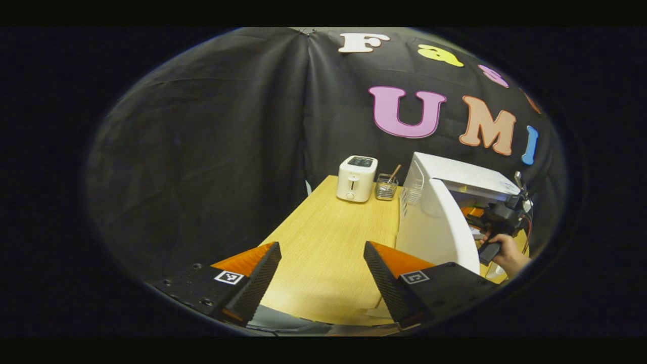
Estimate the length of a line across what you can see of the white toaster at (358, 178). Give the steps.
True size: about 12.3 cm
Edges: (338, 175), (373, 181)
Apparent size = sqrt((373 - 338)^2 + (181 - 175)^2) = 36 px
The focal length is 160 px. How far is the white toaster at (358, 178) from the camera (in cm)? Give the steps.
Depth = focal length * true size / apparent size = 160 * 12.3 / 36 = 54.7 cm
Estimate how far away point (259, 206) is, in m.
0.616
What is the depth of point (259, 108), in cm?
48.6
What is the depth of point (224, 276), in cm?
6.4
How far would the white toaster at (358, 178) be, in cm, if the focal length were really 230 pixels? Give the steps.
Depth = focal length * true size / apparent size = 230 * 12.3 / 36 = 78.6 cm
